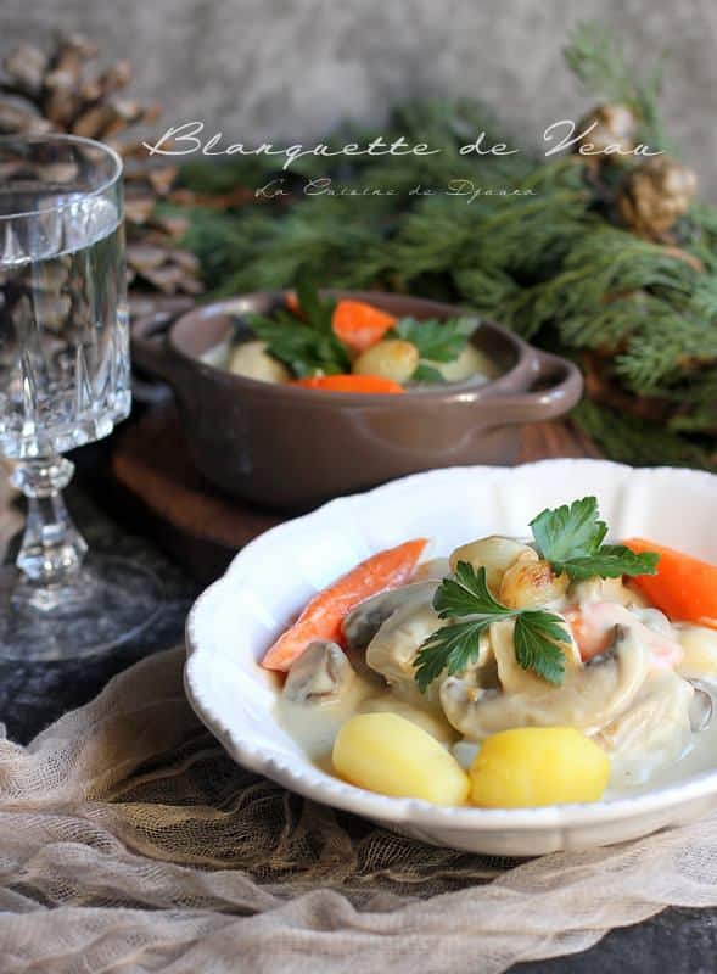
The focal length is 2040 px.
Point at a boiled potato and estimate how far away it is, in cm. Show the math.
Location: (538, 768)
Edges: (470, 773), (609, 762)
Apparent size = sqrt((609 - 470)**2 + (773 - 762)**2) = 139 px
Physical size ~ 4.5 cm
Depth = focal length * physical size / apparent size = 2040 * 4.5 / 139 = 66.0 cm
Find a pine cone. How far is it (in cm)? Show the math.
Location: (656, 196)
Edges: (632, 229), (681, 163)
Apparent size = sqrt((681 - 632)**2 + (229 - 163)**2) = 82 px
Physical size ~ 4.0 cm
Depth = focal length * physical size / apparent size = 2040 * 4.0 / 82 = 99.5 cm
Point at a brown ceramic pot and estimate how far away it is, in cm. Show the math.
Location: (343, 424)
Edges: (135, 362), (566, 409)
Apparent size = sqrt((566 - 135)**2 + (409 - 362)**2) = 434 px
Physical size ~ 18.9 cm
Depth = focal length * physical size / apparent size = 2040 * 18.9 / 434 = 88.8 cm
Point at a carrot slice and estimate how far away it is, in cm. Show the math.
Location: (343, 600)
Edges: (262, 665), (425, 538)
Apparent size = sqrt((425 - 262)**2 + (665 - 538)**2) = 207 px
Physical size ~ 7.8 cm
Depth = focal length * physical size / apparent size = 2040 * 7.8 / 207 = 76.9 cm
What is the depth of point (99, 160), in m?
0.875
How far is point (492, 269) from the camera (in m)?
1.052
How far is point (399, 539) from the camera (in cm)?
82.9
